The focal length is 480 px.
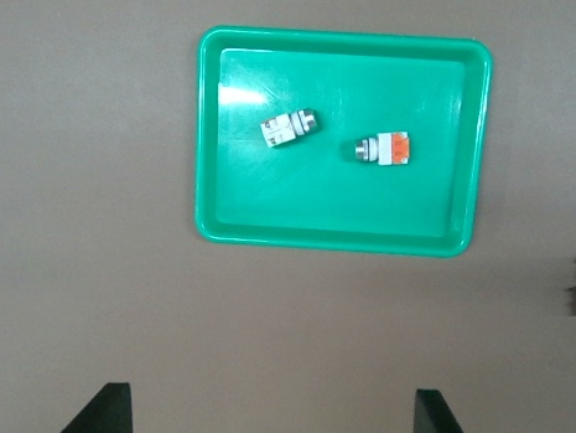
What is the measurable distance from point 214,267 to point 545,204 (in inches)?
16.76

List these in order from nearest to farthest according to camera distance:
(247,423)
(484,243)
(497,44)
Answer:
(497,44), (484,243), (247,423)

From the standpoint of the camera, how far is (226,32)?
0.553 m

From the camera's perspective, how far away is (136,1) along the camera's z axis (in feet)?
1.896

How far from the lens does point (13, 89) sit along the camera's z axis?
602 millimetres

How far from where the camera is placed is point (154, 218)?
0.618 metres

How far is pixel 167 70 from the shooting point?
1.930 feet

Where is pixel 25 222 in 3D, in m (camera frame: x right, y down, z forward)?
(-0.339, 0.008, 0.629)

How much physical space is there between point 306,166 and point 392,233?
0.136 m

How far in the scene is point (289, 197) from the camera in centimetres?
60.4

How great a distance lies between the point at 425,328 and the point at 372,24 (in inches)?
15.14

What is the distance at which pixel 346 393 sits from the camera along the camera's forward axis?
0.642 metres

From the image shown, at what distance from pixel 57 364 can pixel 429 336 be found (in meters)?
0.506

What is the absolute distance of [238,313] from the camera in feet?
2.075

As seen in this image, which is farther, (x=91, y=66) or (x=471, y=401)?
(x=471, y=401)

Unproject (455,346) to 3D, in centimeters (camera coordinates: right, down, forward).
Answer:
(22.2, 17.3, 62.3)

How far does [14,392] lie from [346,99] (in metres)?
0.602

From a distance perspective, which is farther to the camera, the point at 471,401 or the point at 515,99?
the point at 471,401

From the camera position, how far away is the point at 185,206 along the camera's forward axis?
61.4 cm

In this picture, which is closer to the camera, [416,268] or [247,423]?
[416,268]

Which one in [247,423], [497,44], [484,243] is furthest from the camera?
[247,423]

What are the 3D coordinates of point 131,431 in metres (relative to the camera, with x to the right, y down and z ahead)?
(-0.050, 0.068, 0.151)

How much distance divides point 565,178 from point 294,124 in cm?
34.1
